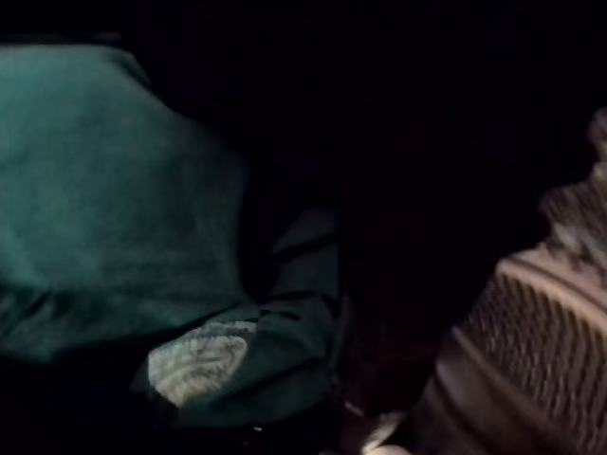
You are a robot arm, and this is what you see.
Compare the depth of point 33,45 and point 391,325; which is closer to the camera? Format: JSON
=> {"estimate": "point 391,325"}
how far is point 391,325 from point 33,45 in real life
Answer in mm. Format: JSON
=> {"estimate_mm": 156}
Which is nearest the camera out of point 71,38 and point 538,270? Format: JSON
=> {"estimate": "point 538,270"}
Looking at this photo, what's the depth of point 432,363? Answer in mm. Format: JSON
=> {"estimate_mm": 75}
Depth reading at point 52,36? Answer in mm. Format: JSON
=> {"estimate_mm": 108}
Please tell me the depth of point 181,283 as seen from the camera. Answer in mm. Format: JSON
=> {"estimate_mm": 85}
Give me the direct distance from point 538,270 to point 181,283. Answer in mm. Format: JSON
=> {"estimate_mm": 99}
